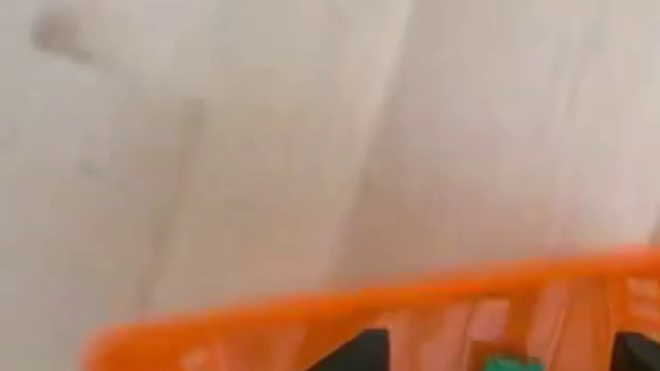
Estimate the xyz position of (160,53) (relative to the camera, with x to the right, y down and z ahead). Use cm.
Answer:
(-4.4, -3.5, 19.3)

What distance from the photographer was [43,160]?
19.4cm

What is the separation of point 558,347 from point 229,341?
3.93 inches

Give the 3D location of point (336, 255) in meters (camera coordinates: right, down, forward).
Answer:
(0.002, 0.021, 0.194)

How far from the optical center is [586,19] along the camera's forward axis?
0.190 meters

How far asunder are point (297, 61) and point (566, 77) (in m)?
0.078

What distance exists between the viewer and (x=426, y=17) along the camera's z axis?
7.52 inches

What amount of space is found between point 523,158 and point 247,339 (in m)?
0.098

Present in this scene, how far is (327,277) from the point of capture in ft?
0.637

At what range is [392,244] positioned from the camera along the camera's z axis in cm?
19.3

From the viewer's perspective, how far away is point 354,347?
0.097m

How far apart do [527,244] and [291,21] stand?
9.4cm

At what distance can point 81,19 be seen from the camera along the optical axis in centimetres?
19.3

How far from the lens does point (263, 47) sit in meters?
0.192

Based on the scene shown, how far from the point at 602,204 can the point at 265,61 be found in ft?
0.354

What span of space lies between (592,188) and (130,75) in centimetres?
13.6

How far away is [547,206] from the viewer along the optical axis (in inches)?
7.56

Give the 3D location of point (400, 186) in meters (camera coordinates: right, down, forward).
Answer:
(0.021, 0.000, 0.193)
